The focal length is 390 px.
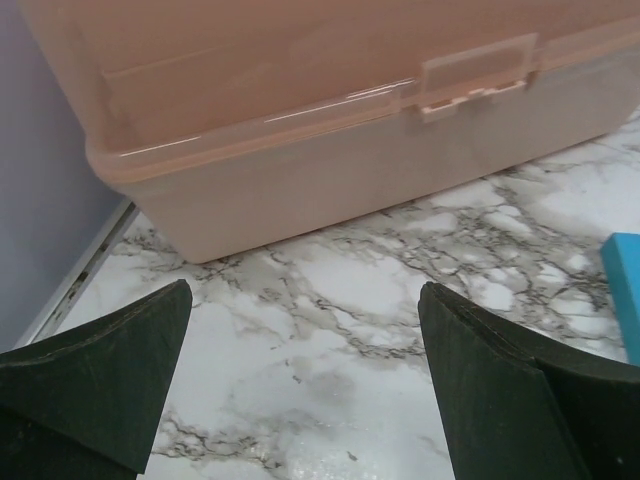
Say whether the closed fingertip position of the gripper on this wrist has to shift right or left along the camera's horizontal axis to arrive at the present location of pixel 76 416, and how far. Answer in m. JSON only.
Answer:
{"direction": "left", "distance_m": 0.044}

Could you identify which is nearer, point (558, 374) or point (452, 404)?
point (558, 374)

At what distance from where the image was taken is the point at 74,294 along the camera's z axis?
0.32 metres

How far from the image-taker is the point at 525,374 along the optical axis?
0.07m

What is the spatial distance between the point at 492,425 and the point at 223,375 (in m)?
0.19

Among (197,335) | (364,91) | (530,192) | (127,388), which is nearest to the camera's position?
(127,388)

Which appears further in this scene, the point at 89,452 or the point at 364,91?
the point at 364,91

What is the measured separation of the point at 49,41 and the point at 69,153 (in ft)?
0.58

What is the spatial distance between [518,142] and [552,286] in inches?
4.40

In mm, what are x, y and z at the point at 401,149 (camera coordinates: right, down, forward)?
(51, -61, 251)

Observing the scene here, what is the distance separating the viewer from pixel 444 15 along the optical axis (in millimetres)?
196

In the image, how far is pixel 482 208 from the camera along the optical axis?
31.2 cm

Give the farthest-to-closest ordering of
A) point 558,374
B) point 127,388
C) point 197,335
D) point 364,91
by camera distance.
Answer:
point 197,335 > point 364,91 > point 127,388 > point 558,374

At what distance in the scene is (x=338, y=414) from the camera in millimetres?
227

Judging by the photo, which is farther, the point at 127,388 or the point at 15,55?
the point at 15,55

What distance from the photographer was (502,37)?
214 millimetres

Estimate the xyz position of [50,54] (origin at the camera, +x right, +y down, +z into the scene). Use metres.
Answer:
(-0.124, -0.087, 0.177)

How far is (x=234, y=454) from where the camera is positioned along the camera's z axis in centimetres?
21.8

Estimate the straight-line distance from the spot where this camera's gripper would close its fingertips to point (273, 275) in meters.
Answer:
0.14

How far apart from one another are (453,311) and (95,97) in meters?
0.18

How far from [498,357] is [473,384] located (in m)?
0.02

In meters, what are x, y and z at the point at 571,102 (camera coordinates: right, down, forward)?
(0.179, -0.102, 0.279)

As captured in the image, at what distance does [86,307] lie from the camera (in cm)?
28.4

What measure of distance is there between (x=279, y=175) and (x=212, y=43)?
0.267 feet

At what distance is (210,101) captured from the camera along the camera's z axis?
0.621 ft

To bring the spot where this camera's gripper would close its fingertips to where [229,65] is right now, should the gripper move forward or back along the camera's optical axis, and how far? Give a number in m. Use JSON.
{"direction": "forward", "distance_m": 0.031}

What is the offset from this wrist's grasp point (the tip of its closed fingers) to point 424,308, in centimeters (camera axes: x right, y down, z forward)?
(4.3, 0.4, -0.7)
